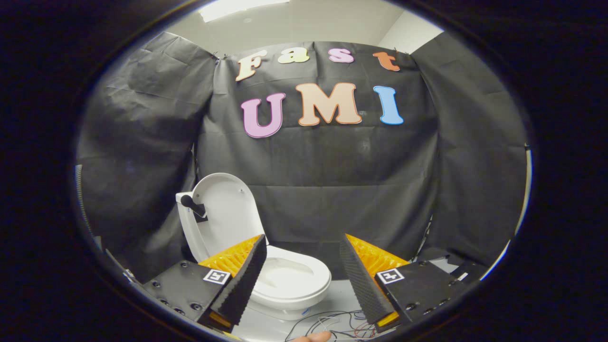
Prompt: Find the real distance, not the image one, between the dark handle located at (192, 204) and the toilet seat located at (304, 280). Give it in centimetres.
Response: About 51 centimetres.

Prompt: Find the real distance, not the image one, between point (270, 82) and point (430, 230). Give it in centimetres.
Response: About 159 centimetres.

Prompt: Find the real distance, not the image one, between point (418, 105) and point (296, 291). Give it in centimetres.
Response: About 130 centimetres.

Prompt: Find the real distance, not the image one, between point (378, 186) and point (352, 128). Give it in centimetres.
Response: About 40 centimetres.

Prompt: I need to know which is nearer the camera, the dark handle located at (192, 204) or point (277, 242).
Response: The dark handle located at (192, 204).

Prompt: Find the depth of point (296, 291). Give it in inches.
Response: About 14 inches.

